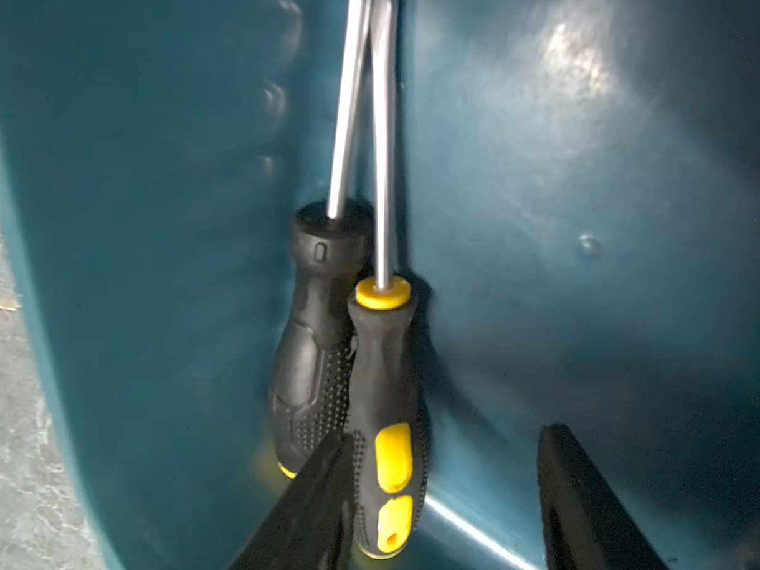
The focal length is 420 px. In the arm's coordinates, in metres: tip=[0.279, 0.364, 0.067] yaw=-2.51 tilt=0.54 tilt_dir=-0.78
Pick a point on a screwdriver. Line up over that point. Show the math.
Screwdriver: pixel (385, 380)
Where the gripper would land: (469, 422)
Error right in the image ≈ -0.021 m
Error up in the image ≈ 0.014 m
Image right, in the arm's axes = (cos(yaw), sin(yaw)) = (cos(-2.51), sin(-2.51)) = (-0.807, -0.590)
Image up, in the arm's axes = (-sin(yaw), cos(yaw)) = (0.590, -0.807)
Move = error right · image right + error up · image up = -0.021 · (-0.807, -0.590) + 0.014 · (0.590, -0.807) = (0.025, 0.001) m
New position = tip + move = (0.279, 0.364) + (0.025, 0.001) = (0.304, 0.365) m
Length of the move = √(0.025² + 0.001²) = 0.025 m
Lined up already (within 0.02 m)? 0.025 ≥ 0.02, so no
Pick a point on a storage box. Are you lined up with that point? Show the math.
Storage box: pixel (144, 121)
Where the gripper would land: (469, 422)
Error right in the image ≈ -0.054 m
Error up in the image ≈ 0.065 m
Image right, in the arm's axes = (cos(yaw), sin(yaw)) = (cos(-2.51), sin(-2.51)) = (-0.807, -0.590)
Image up, in the arm's axes = (-sin(yaw), cos(yaw)) = (0.590, -0.807)
Move = error right · image right + error up · image up = -0.054 · (-0.807, -0.590) + 0.065 · (0.590, -0.807) = (0.082, -0.021) m
New position = tip + move = (0.279, 0.364) + (0.082, -0.021) = (0.361, 0.343) m
Length of the move = √(0.082² + (-0.021)²) = 0.085 m
Lined up (within 0.02 m)? 0.085 ≥ 0.02, so no
